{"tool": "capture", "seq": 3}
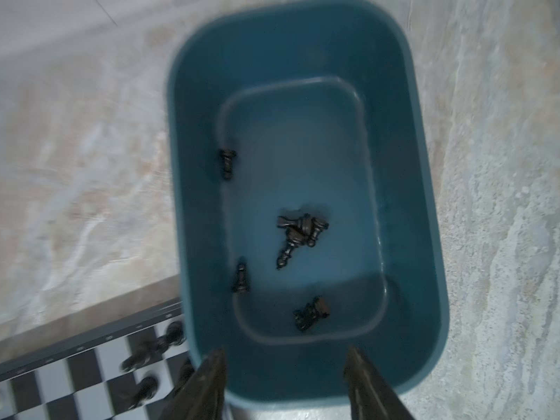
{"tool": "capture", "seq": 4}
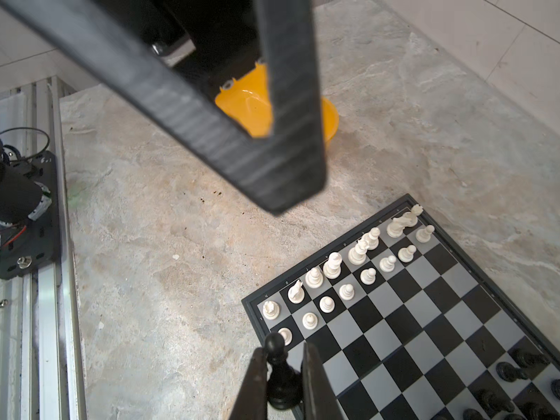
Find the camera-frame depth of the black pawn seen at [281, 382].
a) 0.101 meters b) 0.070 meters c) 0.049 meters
b
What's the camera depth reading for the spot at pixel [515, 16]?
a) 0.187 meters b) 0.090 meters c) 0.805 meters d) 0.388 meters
d
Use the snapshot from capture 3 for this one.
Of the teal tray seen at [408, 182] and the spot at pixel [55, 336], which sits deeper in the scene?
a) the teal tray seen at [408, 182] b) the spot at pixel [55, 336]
b
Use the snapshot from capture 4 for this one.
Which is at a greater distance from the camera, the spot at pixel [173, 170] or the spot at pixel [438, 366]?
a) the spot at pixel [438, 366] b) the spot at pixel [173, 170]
b
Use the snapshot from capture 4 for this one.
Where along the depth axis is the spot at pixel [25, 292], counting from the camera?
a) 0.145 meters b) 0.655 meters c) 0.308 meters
c
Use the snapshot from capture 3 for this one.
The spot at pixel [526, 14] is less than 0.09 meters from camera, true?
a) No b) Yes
a
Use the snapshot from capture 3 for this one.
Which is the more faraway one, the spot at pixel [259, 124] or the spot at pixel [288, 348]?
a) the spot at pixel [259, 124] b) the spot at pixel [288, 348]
a
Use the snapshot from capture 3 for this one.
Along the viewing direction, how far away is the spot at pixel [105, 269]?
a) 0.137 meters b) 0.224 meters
b
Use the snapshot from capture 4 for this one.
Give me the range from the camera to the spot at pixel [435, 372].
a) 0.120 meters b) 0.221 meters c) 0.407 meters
b
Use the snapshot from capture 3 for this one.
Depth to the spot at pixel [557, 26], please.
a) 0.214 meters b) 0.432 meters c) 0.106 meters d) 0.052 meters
a
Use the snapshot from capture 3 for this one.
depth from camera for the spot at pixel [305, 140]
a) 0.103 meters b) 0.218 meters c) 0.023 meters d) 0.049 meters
b
